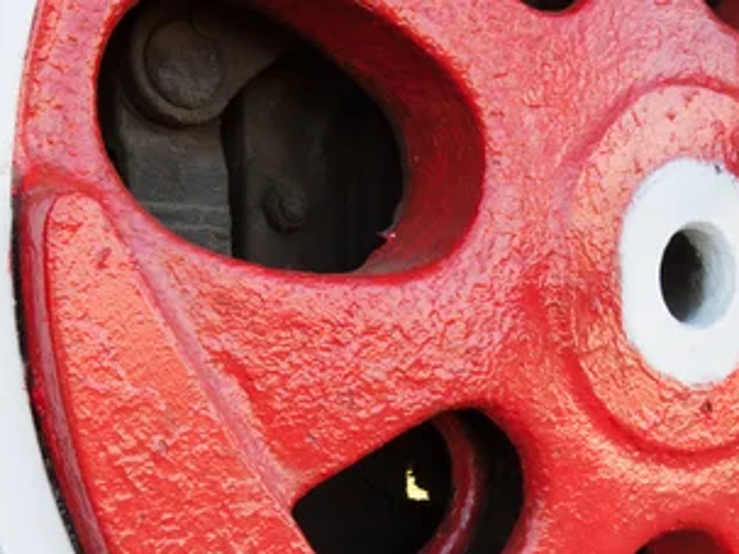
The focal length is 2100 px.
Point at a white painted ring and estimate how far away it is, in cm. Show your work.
Location: (710, 277)
Edges: (693, 159), (698, 386)
Size in pixels = sqrt((698 - 693)**2 + (386 - 159)**2) = 227 px
Physical size ~ 23.0 cm
Depth = focal length * physical size / size in pixels = 2100 * 23.0 / 227 = 212.8 cm
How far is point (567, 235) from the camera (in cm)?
199.2
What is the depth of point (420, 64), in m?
1.918
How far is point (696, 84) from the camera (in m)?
2.104
